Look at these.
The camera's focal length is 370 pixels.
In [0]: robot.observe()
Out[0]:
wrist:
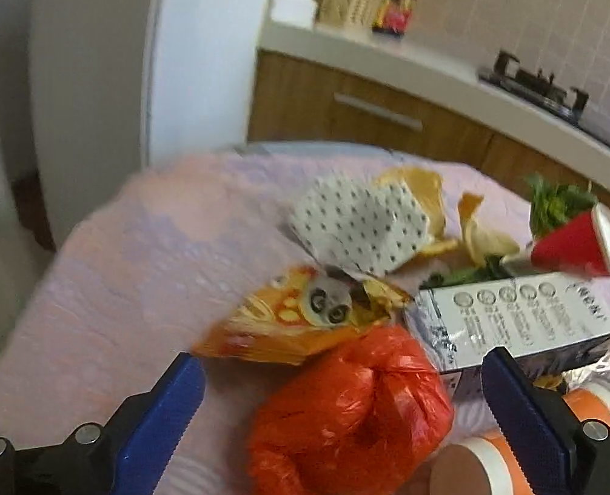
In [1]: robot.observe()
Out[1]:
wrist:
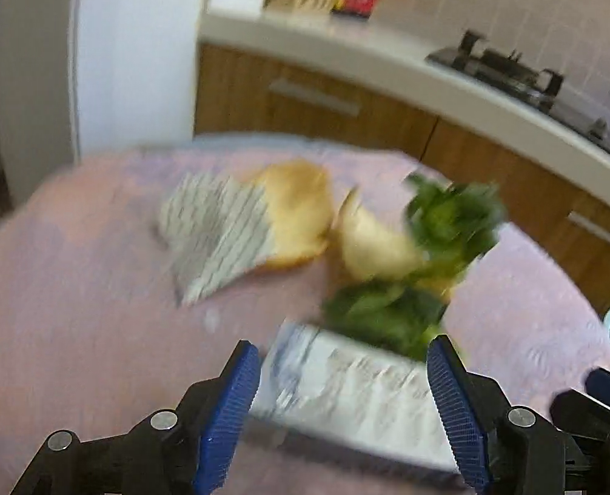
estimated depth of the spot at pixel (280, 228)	26.4cm
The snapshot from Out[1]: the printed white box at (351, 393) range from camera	15.5cm
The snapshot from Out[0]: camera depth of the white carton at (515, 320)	17.6cm
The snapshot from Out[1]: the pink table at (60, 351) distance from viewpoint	18.1cm
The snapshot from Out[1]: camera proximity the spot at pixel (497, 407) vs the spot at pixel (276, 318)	the spot at pixel (497, 407)
